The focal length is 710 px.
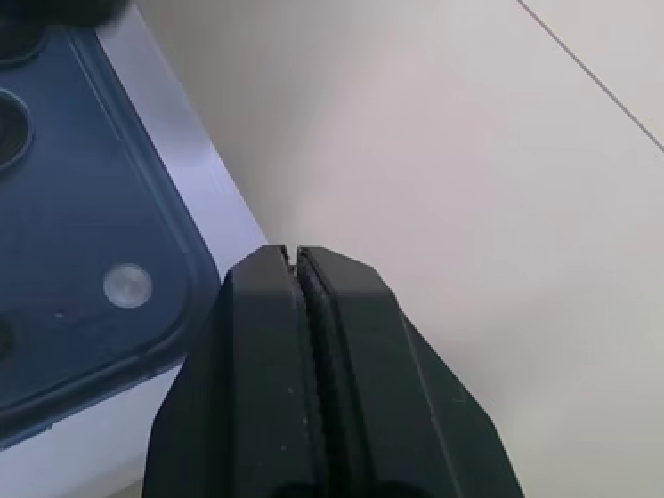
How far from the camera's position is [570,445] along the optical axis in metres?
0.132

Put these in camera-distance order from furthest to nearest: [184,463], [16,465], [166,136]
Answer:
[166,136], [16,465], [184,463]

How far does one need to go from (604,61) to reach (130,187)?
0.133m

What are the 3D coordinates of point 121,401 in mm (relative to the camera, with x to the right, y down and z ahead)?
(-30, 22, 98)

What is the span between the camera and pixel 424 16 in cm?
17.8

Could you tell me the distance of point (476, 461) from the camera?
6.6 centimetres

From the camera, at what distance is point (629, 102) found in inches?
7.24

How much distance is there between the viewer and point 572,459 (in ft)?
0.430

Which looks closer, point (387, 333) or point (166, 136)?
point (387, 333)

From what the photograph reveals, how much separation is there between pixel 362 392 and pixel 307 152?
0.083 meters

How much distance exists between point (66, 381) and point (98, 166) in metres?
0.038

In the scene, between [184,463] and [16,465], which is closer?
[184,463]

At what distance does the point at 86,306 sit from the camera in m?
0.100

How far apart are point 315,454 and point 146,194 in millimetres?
64

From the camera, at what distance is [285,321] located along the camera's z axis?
0.245 feet

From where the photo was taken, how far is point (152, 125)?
126 millimetres

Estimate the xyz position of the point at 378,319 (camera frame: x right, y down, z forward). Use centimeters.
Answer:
(0.5, 0.7, 7.6)

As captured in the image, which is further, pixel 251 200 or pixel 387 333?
pixel 251 200

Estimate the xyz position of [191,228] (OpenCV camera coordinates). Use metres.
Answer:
(-0.023, -0.003, 0.113)

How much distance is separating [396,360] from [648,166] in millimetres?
127

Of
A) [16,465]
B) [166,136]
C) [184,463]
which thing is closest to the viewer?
[184,463]

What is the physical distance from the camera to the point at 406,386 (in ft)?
0.226
